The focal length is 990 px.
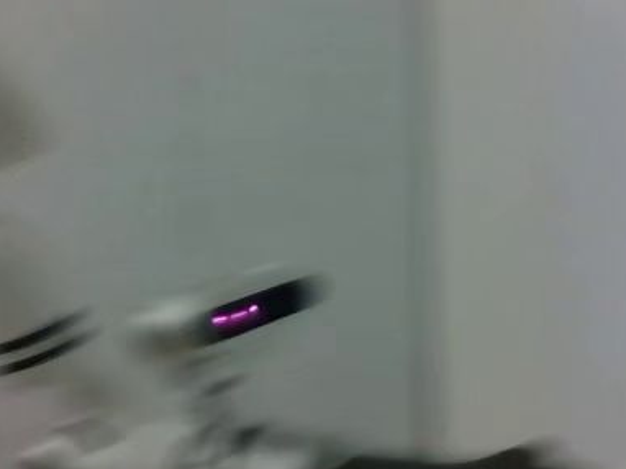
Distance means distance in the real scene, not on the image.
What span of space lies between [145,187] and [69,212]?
4.40 inches

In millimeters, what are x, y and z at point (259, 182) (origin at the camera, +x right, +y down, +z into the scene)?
(-74, -72, 1383)

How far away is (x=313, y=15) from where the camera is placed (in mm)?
1347

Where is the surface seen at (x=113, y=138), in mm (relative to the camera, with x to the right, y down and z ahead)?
(-273, -131, 1361)

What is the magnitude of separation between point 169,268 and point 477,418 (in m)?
0.480

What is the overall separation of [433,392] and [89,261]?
0.537 meters

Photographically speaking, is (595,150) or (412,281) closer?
(595,150)

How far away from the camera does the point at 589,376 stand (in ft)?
3.478

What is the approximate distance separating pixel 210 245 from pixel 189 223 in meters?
0.042

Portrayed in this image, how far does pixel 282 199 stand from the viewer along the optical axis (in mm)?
1389

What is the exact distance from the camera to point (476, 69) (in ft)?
4.236

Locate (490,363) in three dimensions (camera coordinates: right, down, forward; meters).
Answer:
(0.234, 0.170, 1.308)

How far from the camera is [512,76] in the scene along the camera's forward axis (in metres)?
1.191

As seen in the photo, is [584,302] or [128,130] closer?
[584,302]

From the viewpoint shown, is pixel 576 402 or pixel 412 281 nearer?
pixel 576 402

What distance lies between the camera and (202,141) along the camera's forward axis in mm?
1368

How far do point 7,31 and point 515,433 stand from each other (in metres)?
0.844

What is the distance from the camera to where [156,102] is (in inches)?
53.31

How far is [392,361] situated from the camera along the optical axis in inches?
56.96

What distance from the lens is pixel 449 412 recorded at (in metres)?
1.454

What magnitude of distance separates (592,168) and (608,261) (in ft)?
0.322
